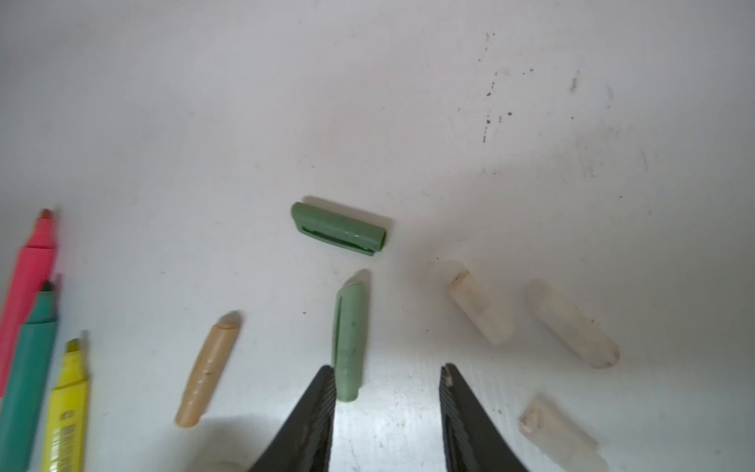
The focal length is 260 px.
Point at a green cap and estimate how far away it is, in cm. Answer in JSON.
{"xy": [328, 227], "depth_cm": 15.0}
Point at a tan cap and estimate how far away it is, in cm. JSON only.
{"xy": [224, 333], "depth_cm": 15.3}
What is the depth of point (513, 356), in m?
0.138
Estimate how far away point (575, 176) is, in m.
0.144
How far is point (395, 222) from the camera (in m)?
0.156
